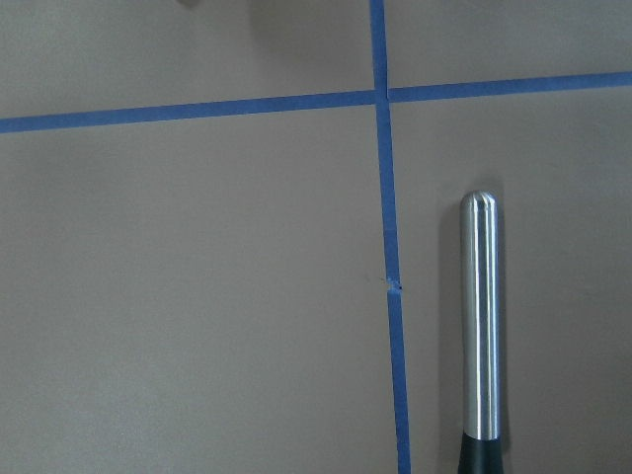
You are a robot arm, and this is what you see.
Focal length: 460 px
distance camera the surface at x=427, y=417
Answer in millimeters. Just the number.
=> 346
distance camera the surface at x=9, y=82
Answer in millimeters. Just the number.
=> 319
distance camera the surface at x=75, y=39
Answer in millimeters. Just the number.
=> 316
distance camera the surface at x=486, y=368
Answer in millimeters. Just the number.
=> 326
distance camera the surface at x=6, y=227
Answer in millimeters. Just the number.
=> 329
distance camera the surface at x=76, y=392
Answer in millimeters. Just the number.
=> 342
